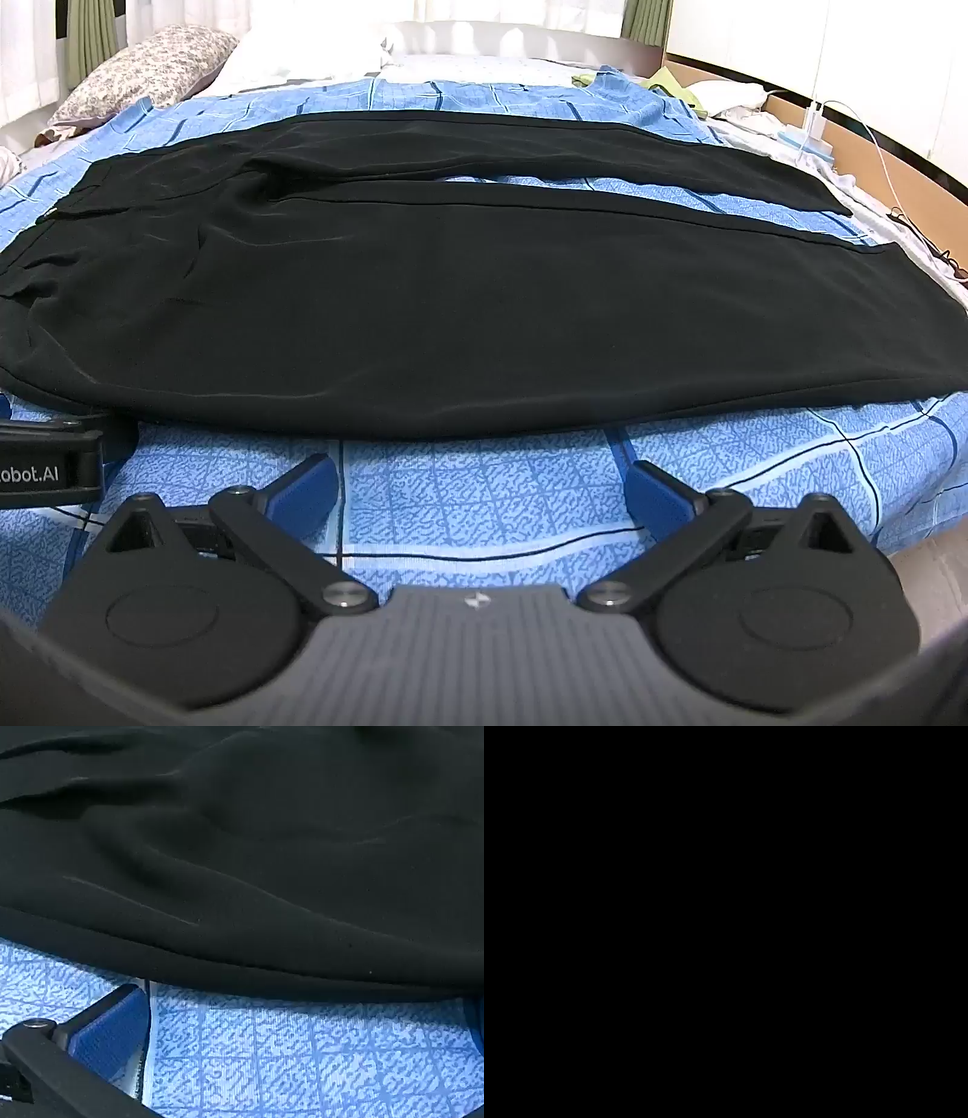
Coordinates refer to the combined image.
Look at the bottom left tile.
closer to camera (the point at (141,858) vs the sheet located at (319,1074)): The sheet located at (319,1074).
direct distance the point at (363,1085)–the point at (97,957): 4 in.
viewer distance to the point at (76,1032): 4 in.
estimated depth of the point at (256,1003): 6 in.
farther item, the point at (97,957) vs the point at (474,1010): The point at (97,957).
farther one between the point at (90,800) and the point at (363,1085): The point at (90,800).
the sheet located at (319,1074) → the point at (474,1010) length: 2 in.
